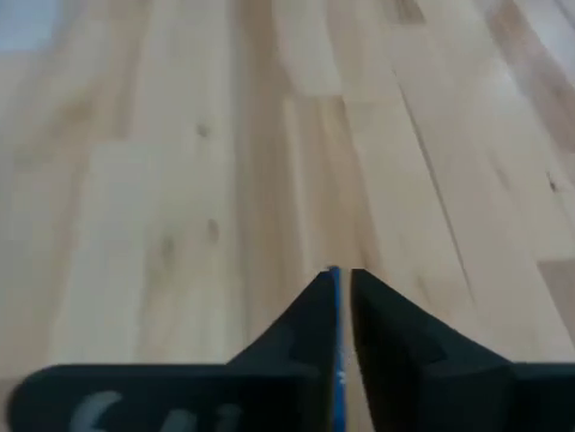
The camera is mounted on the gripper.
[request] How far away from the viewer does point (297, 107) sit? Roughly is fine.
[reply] 274 mm
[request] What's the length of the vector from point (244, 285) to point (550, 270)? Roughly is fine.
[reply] 167 mm
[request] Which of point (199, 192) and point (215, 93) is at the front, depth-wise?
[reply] Point (199, 192)
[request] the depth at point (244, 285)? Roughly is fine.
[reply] 206 mm
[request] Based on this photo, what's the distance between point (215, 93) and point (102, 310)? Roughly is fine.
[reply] 165 mm
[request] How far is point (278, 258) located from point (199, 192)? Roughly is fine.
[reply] 66 mm
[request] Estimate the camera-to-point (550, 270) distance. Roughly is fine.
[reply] 206 mm
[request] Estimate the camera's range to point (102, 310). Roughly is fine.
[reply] 200 mm
